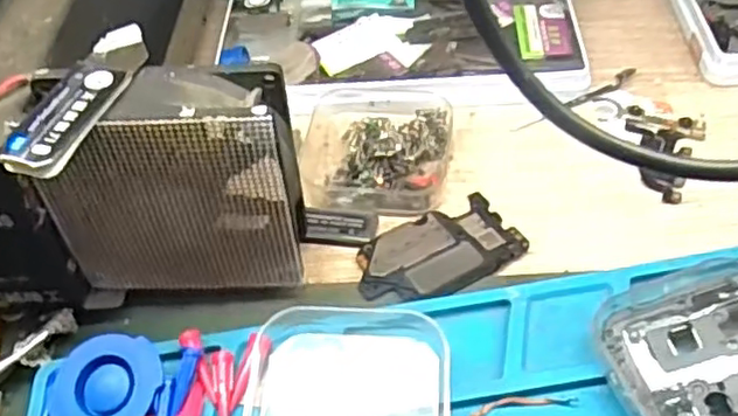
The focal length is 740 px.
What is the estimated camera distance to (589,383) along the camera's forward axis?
0.793 ft

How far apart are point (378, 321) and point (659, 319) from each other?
93 millimetres

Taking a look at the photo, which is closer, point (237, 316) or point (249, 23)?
point (237, 316)

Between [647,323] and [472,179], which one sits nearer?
[647,323]

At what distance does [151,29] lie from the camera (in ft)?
1.22

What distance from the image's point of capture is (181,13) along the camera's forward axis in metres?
0.39

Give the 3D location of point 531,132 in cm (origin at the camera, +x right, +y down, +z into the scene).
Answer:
(7.3, -3.4, 33.0)

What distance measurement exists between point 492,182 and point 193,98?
5.50 inches

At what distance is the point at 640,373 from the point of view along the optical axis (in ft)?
0.76

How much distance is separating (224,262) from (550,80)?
0.17 meters

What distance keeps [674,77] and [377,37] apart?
144 mm

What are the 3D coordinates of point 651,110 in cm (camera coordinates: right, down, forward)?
(12.7, -4.4, 33.3)

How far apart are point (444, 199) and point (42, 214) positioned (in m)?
0.15

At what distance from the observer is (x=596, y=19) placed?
0.38m

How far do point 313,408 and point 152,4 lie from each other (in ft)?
0.75

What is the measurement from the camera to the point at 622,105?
13.22 inches

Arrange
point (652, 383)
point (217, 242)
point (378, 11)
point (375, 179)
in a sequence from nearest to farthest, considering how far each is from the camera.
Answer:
1. point (652, 383)
2. point (217, 242)
3. point (375, 179)
4. point (378, 11)

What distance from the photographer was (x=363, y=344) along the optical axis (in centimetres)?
25.7

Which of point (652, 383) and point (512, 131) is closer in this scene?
point (652, 383)

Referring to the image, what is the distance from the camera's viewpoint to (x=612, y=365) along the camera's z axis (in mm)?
238

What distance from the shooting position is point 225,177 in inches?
9.15

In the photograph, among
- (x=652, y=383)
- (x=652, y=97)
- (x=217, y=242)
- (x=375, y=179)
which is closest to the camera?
(x=652, y=383)

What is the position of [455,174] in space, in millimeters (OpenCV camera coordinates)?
(37, -14, 318)
